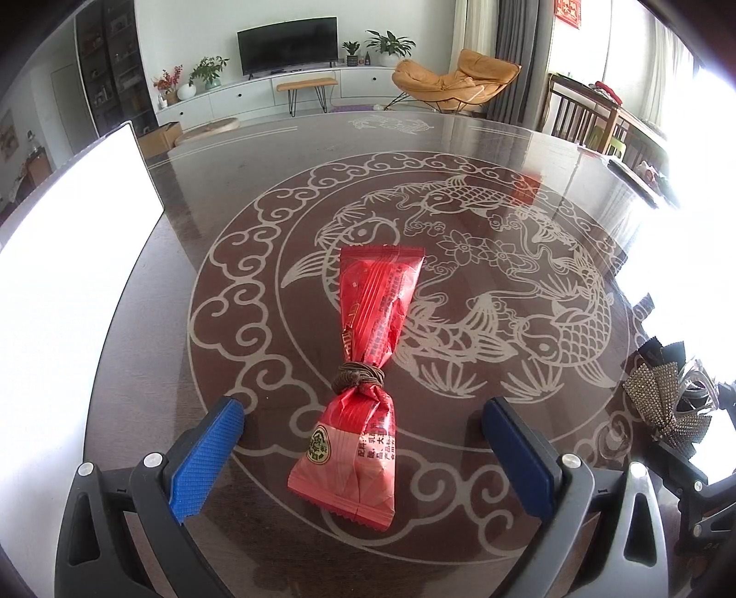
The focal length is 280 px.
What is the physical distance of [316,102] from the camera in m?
1.93

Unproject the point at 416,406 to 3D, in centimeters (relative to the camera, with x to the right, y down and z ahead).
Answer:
(2.4, 3.7, 11.5)

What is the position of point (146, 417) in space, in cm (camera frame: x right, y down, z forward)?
(-10.9, 4.9, 10.7)

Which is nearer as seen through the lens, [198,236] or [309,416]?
[309,416]

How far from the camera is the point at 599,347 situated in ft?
0.42

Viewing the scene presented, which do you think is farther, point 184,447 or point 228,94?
point 228,94

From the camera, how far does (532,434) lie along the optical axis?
0.248 feet

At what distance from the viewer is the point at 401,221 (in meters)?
0.19

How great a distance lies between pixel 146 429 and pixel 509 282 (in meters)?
0.22

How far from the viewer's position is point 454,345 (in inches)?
5.19

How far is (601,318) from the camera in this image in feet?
0.46

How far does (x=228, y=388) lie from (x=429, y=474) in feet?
0.31

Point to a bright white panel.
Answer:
(69,275)

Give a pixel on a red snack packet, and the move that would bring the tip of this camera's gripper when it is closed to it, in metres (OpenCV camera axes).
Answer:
[376, 307], offset (0.006, -0.040, -0.020)

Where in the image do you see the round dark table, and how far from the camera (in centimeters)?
(460, 183), 22.2 centimeters

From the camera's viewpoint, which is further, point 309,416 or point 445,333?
point 445,333

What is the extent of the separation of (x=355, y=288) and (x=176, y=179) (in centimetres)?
30.0

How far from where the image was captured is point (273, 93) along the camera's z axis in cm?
179.6

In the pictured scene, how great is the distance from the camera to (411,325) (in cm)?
13.8

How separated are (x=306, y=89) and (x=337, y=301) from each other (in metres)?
2.64
